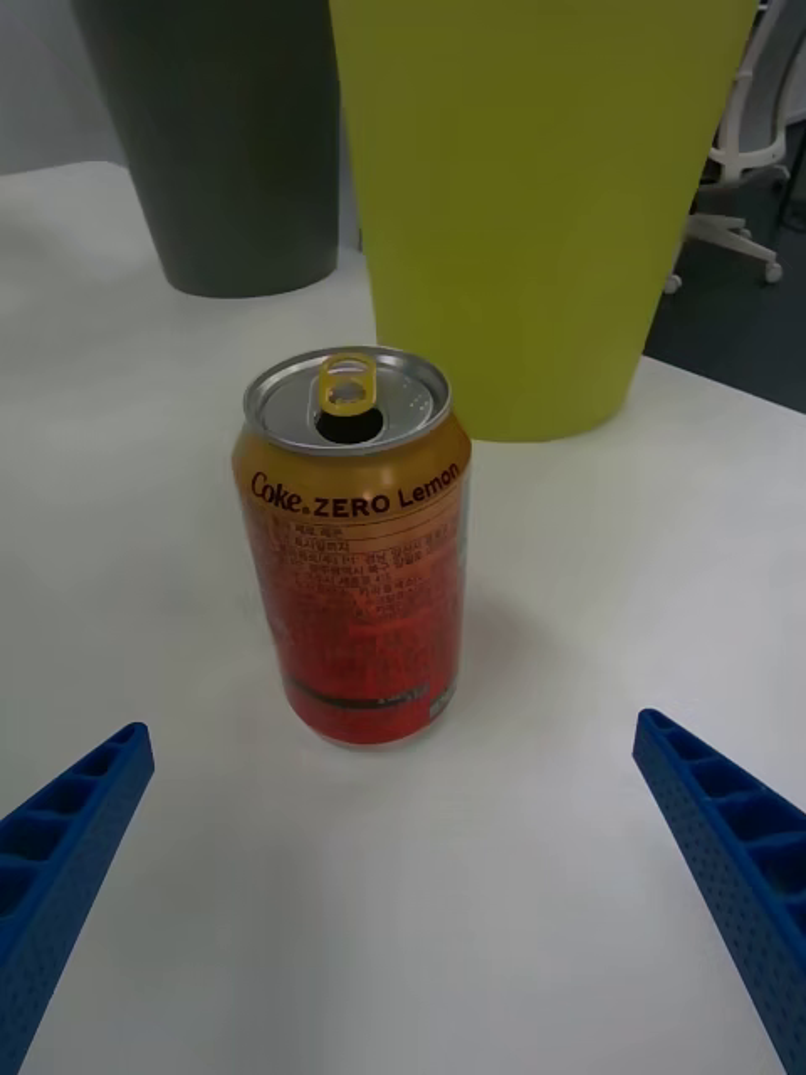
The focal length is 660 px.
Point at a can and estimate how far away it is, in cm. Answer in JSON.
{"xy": [355, 548], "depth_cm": 16.9}
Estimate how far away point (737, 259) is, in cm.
229.2
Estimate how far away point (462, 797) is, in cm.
22.7
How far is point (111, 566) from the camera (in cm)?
31.3
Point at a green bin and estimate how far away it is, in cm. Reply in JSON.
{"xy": [531, 204], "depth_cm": 29.3}
